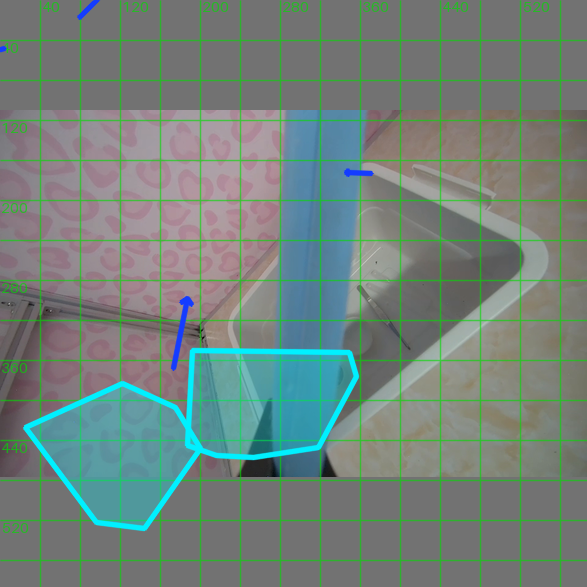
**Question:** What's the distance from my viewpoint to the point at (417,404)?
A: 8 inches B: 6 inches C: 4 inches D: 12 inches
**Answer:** D: 12 inches

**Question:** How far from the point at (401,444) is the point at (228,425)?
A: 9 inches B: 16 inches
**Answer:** B: 16 inches

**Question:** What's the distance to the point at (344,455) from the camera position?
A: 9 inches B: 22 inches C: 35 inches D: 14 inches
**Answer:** D: 14 inches

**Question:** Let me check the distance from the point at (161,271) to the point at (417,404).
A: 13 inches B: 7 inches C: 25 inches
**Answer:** C: 25 inches

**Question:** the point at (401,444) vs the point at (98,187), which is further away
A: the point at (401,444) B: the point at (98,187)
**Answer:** B: the point at (98,187)

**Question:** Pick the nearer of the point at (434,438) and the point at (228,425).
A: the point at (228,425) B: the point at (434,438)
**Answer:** B: the point at (434,438)

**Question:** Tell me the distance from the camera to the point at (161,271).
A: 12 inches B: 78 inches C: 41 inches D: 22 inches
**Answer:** D: 22 inches

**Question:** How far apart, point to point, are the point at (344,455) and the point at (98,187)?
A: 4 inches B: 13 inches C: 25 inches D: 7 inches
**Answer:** C: 25 inches

